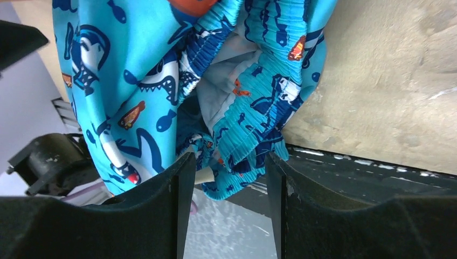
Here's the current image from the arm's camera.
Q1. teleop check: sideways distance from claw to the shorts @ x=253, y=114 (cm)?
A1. Estimate: 1.8 cm to the right.

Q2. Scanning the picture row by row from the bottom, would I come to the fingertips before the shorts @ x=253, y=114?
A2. Yes.

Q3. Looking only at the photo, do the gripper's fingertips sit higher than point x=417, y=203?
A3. Yes.

